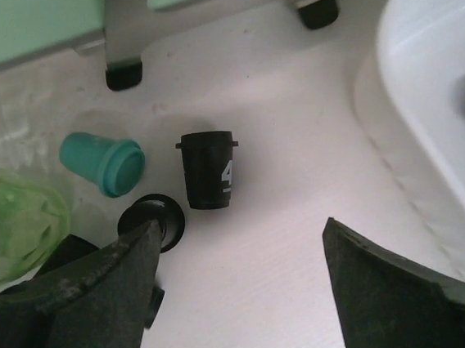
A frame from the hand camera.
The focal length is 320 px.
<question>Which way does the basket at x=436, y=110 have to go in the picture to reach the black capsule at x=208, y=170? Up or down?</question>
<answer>down</answer>
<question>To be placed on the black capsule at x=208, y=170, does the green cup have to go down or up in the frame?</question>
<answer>up</answer>
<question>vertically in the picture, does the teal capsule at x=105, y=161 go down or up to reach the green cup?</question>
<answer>down</answer>
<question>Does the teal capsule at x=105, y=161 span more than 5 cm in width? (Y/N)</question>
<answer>N</answer>
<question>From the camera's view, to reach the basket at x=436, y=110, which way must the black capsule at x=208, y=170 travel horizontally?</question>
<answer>right</answer>
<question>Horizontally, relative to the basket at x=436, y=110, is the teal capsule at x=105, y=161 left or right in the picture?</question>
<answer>left</answer>
